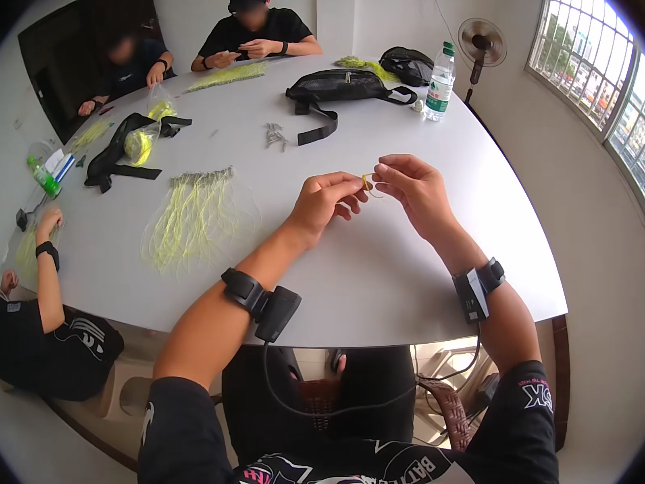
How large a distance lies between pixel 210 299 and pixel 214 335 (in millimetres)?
43

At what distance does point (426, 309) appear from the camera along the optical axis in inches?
13.18

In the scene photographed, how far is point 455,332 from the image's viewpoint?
0.312 m

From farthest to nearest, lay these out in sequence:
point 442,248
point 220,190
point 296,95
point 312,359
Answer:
1. point 312,359
2. point 296,95
3. point 220,190
4. point 442,248

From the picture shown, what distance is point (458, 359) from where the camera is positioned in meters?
0.964

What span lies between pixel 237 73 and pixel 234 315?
0.964 m

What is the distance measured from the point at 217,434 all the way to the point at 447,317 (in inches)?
13.69

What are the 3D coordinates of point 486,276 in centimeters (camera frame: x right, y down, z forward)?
(21.5, 4.3, 27.0)

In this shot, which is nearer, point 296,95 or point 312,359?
point 296,95

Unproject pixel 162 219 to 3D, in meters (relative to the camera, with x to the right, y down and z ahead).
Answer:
(-0.311, -0.046, 0.410)

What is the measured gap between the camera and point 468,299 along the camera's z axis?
10.26 inches

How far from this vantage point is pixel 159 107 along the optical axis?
57.4 centimetres

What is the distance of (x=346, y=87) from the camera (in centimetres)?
58.2

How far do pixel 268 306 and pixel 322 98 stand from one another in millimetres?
549

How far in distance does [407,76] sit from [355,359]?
0.893 meters

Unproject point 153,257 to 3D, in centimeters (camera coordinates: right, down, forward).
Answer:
(-30.0, 2.5, 36.7)

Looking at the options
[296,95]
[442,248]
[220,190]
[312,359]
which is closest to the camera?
[442,248]

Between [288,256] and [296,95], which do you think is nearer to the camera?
[288,256]

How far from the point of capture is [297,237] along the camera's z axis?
0.325 meters

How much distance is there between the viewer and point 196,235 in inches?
15.37

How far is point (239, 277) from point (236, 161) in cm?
30.5

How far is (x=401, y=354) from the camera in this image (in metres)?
0.496
